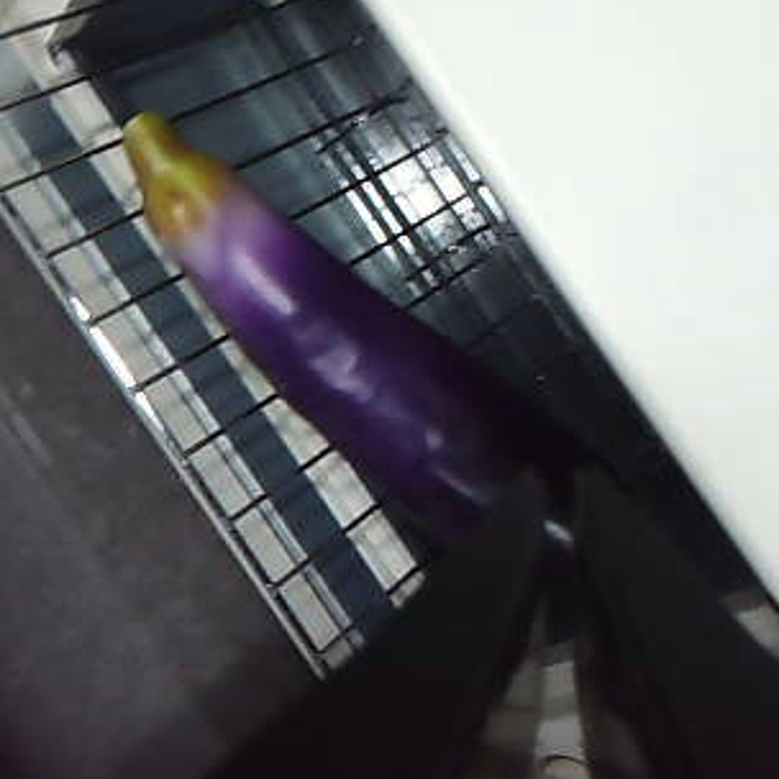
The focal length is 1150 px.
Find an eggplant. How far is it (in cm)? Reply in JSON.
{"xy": [411, 411], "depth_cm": 31.3}
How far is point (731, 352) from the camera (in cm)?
29.1
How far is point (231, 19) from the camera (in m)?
0.450
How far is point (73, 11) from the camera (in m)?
0.374
